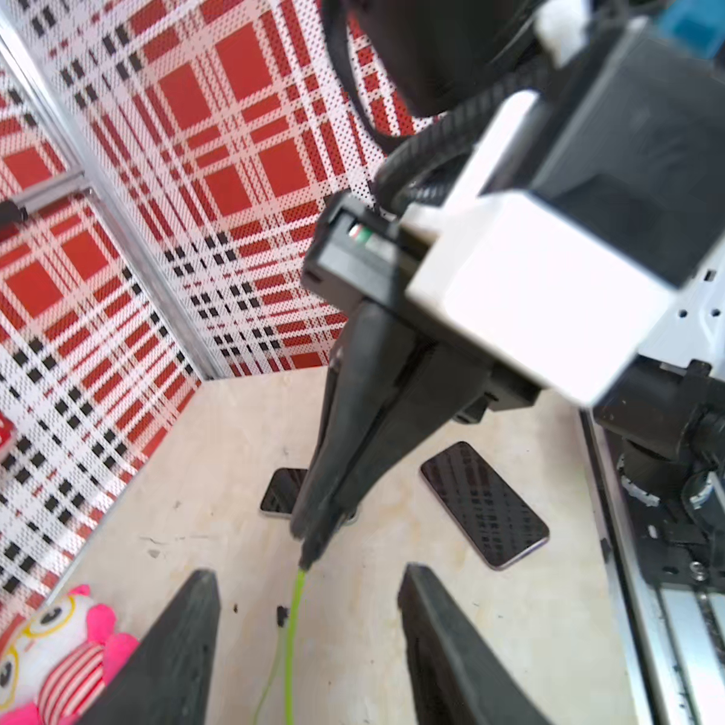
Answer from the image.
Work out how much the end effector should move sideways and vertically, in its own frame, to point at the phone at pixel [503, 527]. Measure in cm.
Right by 20.5cm; down by 25.1cm
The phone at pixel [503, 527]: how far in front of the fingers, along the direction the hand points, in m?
Approximately 0.242m
